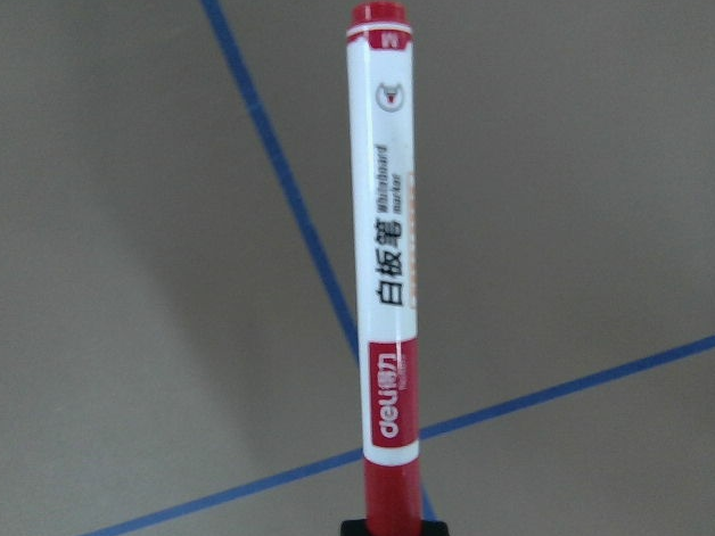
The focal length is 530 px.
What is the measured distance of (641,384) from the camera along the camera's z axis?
391mm

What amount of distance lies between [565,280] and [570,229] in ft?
0.119

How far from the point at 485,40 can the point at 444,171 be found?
0.265ft

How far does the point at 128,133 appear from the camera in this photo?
32.8cm

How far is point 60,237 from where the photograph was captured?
0.345m

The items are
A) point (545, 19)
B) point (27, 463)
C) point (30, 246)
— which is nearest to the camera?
point (545, 19)

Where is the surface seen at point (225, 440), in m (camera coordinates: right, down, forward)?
(-0.098, 0.129, 0.392)

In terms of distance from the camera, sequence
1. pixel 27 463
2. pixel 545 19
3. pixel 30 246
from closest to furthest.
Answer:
pixel 545 19, pixel 30 246, pixel 27 463

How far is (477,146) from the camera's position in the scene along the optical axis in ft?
1.106

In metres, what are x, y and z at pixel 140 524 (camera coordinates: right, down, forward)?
(-0.165, 0.195, 0.400)

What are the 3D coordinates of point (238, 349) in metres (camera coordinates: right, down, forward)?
(-0.084, 0.058, 0.372)

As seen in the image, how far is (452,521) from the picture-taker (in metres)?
0.423

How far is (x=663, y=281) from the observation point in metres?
0.368

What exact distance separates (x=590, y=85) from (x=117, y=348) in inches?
14.08

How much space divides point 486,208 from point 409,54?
0.802 feet

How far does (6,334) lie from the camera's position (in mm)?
364

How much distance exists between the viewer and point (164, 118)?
326 millimetres

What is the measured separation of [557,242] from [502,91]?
0.107 metres

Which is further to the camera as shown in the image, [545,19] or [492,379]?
[492,379]

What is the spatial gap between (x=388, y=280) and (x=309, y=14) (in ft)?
0.805

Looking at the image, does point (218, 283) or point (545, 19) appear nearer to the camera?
point (545, 19)

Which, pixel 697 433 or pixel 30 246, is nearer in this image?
pixel 30 246

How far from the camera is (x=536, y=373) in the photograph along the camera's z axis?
0.385 metres
